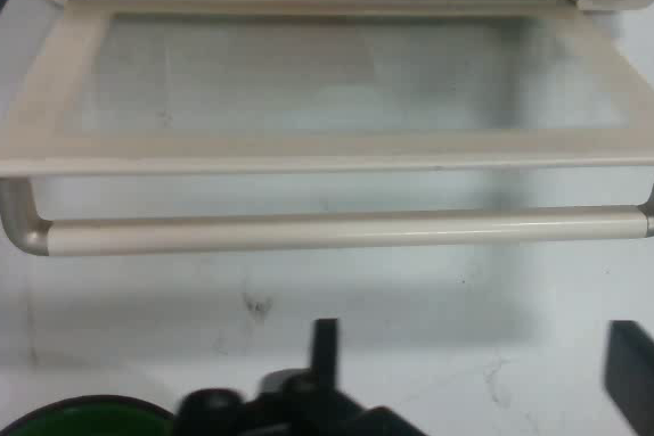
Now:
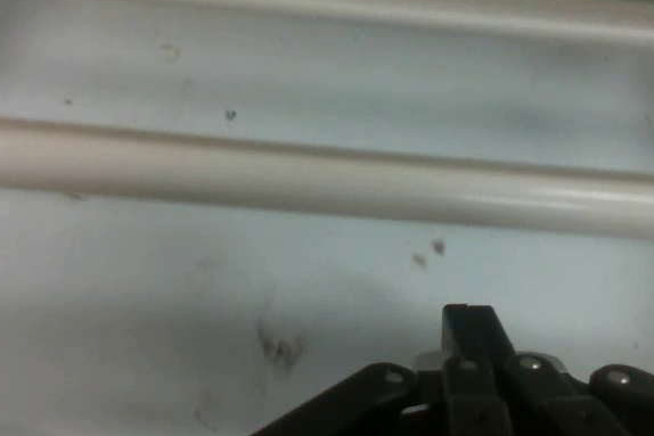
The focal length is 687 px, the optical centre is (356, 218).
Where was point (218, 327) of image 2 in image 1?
[220, 297]
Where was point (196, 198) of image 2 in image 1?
[209, 248]
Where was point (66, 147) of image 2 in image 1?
[146, 231]
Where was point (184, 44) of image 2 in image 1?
[173, 113]
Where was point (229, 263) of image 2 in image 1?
[222, 259]
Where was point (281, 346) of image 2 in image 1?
[258, 305]
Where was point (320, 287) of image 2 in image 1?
[277, 268]
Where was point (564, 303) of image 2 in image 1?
[421, 262]
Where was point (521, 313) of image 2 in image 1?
[396, 271]
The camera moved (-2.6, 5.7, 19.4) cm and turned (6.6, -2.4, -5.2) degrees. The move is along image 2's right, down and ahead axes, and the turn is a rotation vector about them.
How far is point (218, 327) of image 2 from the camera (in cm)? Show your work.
In image 1: (220, 297)
Lens distortion: small
Corrected for the turn = (220, 297) rotated by (-6.6, 2.4, 5.2) degrees = (237, 366)
Shift in y = 366 − 327 = 39 px
Pixels from centre = 366 − 218 = 148 px
Depth = (focal length × move down − pixels from centre × move ahead) ÷ shift = (687 × 5.7 − 148 × 19.4) ÷ 39 = (3915.9 − 2871.2) ÷ 39 = 1044.7 ÷ 39 = 26.8 cm
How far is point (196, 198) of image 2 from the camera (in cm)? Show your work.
In image 1: (209, 248)
Lens distortion: small
Corrected for the turn = (209, 248) rotated by (-6.6, 2.4, 5.2) degrees = (232, 315)
Shift in y = 315 − 198 = 117 px
Pixels from centre = 315 − 218 = 97 px
Depth = (focal length × move down − pixels from centre × move ahead) ÷ shift = (687 × 5.7 − 97 × 19.4) ÷ 117 = (3915.9 − 1881.8) ÷ 117 = 2034.1 ÷ 117 = 17.4 cm
